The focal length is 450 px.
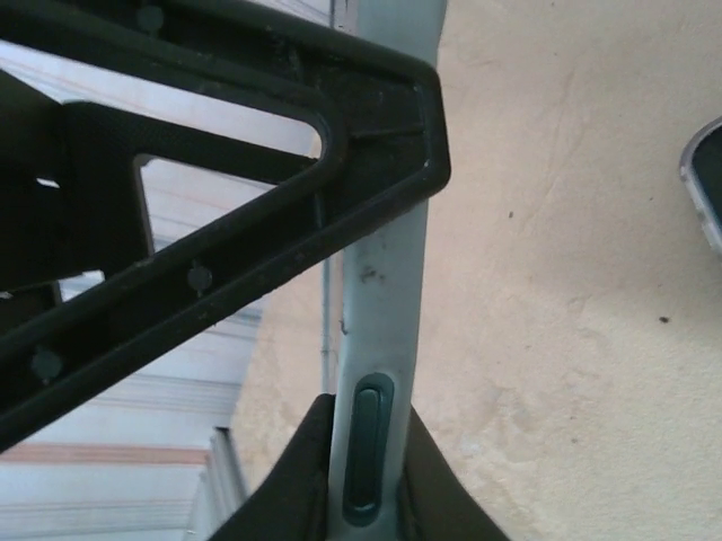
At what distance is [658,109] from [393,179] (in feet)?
0.557

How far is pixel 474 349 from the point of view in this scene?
0.236 m

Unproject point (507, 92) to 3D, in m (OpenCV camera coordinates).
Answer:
(0.086, -0.101, 0.255)

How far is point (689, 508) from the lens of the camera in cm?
14.0

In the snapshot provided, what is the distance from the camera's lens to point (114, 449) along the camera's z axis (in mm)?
600

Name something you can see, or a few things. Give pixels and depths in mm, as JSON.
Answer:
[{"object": "side button", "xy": [366, 451], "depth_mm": 68}]

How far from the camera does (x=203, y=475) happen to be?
2.137 ft

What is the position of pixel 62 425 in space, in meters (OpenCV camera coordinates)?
(-0.379, 0.202, 0.564)

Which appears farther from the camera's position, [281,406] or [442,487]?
[281,406]

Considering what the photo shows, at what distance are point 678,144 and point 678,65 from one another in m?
0.034

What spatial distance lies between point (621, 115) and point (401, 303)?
0.178 metres

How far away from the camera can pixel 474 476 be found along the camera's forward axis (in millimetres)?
217

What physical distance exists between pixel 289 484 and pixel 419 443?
2.3 cm

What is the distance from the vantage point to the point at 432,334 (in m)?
0.268

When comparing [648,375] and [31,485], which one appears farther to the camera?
[31,485]

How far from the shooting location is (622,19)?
19.9cm

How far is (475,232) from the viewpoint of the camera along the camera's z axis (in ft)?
0.833

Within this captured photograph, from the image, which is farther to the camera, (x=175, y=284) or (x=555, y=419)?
(x=555, y=419)
